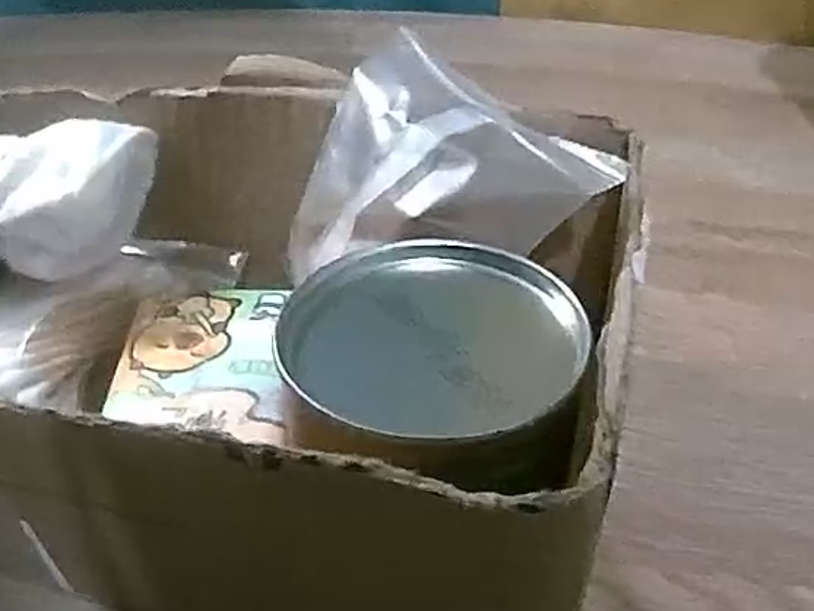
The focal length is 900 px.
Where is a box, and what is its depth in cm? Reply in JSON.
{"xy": [268, 545], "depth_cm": 15.0}
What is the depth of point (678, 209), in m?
0.30
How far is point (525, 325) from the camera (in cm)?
15.5
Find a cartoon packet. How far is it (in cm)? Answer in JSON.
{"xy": [195, 367], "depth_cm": 21.0}
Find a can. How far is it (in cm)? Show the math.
Position in the image: (421, 354)
Opposite edges: (279, 320), (578, 391)
Apparent span = √((578 − 279)² + (391 − 320)²) = 307 px
Real span ≈ 5.3 cm
Depth = focal length × real span ÷ apparent span = 900 × 5.3 ÷ 307 = 15.5 cm
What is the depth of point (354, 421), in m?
0.14
